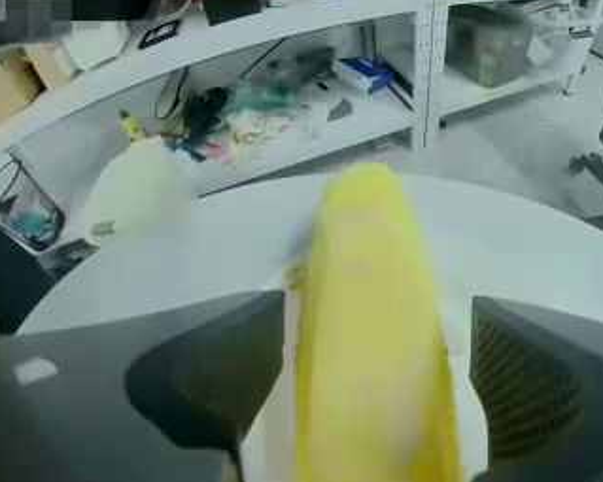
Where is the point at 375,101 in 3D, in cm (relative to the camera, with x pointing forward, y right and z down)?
(92.0, 25.5, -50.3)

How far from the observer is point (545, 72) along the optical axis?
2.457ft

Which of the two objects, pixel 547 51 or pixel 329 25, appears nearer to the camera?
pixel 329 25

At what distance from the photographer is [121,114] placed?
0.829 m

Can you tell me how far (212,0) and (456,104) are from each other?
86.2 cm

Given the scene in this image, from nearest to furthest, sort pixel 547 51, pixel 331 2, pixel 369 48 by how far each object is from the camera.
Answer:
1. pixel 331 2
2. pixel 547 51
3. pixel 369 48

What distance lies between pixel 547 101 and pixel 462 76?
0.543 meters

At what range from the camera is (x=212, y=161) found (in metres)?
0.955

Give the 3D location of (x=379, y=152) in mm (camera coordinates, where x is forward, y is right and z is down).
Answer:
(1011, 287, -331)

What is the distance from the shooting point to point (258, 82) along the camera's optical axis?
989 mm

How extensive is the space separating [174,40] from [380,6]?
0.526 metres

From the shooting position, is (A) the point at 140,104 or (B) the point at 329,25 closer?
(B) the point at 329,25

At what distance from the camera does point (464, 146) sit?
3.016ft

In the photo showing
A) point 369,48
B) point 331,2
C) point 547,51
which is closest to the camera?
point 331,2

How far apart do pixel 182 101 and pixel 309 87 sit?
0.532 meters

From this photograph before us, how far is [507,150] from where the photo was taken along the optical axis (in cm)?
85.5

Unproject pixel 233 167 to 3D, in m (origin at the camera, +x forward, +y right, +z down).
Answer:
(0.928, -0.228, -0.231)

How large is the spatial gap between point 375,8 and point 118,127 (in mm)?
1163

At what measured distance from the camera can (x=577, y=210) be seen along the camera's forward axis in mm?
671

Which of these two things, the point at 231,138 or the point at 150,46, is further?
the point at 231,138

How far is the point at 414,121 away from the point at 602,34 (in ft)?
5.689

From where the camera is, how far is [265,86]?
0.973m

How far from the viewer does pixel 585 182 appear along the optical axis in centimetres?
69.3
